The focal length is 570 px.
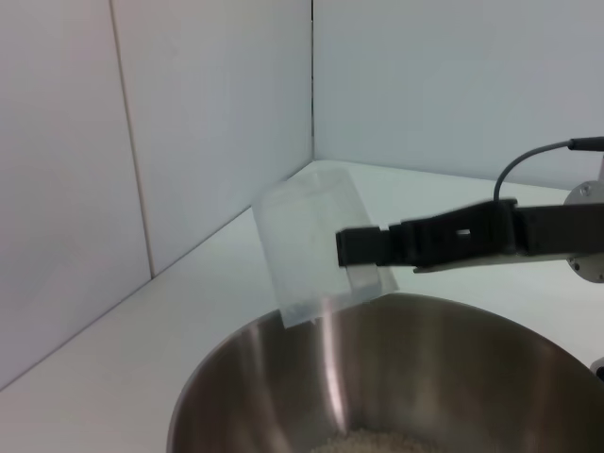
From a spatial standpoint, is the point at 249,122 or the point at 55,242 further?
the point at 249,122

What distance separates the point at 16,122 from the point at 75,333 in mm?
187

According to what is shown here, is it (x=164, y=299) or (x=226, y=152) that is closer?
(x=164, y=299)

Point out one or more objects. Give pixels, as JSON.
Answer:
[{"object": "cup", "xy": [307, 237]}]

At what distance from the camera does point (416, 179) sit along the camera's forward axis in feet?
2.629

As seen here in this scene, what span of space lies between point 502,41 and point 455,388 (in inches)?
19.93

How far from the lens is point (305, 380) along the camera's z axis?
1.211 feet

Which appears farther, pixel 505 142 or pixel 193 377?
pixel 505 142

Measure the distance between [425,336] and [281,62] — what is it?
477mm

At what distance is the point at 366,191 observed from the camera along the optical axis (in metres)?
0.767

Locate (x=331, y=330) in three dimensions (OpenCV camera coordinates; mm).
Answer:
(23, 66, 374)

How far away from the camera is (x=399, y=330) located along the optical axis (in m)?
0.374

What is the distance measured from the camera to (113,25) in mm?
465

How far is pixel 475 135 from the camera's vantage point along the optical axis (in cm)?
77.6

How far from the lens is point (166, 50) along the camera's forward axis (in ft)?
1.739

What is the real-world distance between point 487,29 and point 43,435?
2.123 ft

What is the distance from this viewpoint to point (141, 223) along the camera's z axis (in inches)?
21.40

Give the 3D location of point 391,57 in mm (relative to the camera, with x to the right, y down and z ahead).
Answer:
(129, -232, 779)
